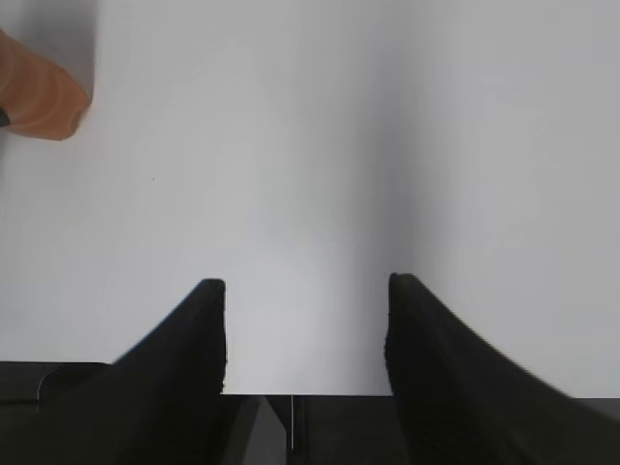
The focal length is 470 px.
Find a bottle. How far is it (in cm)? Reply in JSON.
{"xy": [39, 92], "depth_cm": 32.0}
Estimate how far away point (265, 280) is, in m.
0.380
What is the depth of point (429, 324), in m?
0.093
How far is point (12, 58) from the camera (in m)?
0.288
